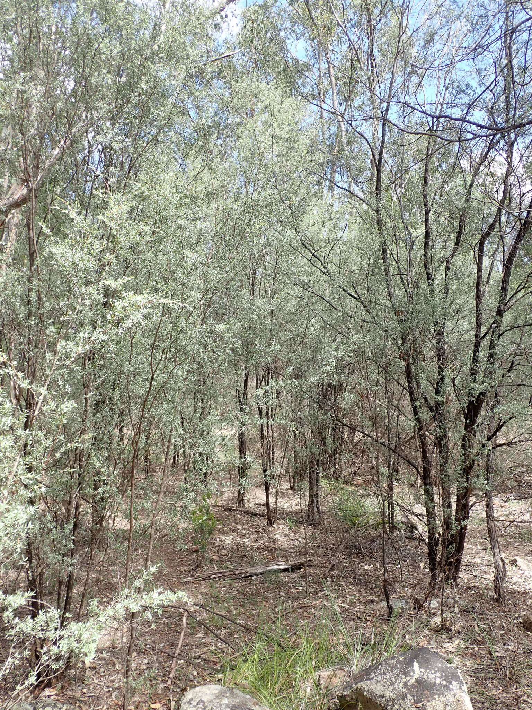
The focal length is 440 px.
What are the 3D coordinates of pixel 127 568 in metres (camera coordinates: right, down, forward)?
(-0.88, 1.36, 2.81)

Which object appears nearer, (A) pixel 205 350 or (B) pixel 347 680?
(B) pixel 347 680

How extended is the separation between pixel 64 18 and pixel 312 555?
612cm

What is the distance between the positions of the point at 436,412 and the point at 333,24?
4.47 m

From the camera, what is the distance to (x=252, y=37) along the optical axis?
5.89 metres

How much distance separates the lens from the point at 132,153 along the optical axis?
134 inches

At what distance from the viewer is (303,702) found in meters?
2.78

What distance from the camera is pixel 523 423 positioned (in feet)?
13.3

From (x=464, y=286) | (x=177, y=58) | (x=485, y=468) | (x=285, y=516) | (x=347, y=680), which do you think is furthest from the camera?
(x=285, y=516)

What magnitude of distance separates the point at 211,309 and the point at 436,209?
8.80 ft

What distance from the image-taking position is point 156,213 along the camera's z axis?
313 cm

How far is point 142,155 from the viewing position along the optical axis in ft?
11.3

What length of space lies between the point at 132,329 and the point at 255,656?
2.52 m

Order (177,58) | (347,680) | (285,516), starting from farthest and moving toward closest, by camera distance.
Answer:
(285,516) → (177,58) → (347,680)

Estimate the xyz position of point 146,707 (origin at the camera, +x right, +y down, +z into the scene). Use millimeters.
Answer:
(-820, 2418, 3012)

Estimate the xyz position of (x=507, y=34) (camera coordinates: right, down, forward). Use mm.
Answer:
(1385, -1838, 2512)

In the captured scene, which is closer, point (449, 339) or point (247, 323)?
point (449, 339)

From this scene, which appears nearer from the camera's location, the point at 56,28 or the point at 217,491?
the point at 56,28

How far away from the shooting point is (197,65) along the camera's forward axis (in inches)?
148

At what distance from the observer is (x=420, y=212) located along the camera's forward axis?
4.81m

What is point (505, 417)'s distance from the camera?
3928 mm

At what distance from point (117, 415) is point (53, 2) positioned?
3027mm

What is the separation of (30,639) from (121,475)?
1.23 metres
